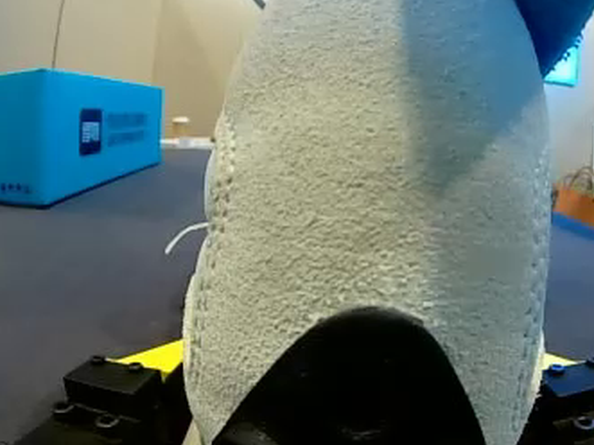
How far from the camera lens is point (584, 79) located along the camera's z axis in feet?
5.64

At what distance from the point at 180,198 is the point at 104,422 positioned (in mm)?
381

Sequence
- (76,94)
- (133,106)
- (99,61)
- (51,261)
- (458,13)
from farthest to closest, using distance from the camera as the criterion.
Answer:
(99,61) → (133,106) → (76,94) → (51,261) → (458,13)

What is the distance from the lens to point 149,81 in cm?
252.7

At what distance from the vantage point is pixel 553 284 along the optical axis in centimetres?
22.2

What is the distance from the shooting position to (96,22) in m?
2.00

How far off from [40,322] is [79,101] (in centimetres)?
31.8

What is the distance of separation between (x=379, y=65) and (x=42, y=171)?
0.39 meters

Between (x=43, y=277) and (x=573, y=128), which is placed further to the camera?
(x=573, y=128)

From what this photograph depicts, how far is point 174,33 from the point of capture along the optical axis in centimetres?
237.9

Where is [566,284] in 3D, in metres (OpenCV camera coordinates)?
(0.191, 0.048, 0.221)

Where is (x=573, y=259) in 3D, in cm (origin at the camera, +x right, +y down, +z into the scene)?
(24.1, 3.7, 27.0)

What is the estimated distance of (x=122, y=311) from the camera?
17.7 cm

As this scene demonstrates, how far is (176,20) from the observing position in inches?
92.65

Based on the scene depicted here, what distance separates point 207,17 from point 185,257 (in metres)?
2.54

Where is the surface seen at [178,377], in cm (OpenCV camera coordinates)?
(-2.9, 3.7, 8.3)

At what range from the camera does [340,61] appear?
0.179ft

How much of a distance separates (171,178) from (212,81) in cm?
208.7

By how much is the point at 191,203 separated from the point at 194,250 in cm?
14.0

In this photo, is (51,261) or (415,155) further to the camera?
(51,261)

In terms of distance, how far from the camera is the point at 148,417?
0.221ft

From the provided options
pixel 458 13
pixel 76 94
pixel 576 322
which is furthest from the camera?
pixel 76 94
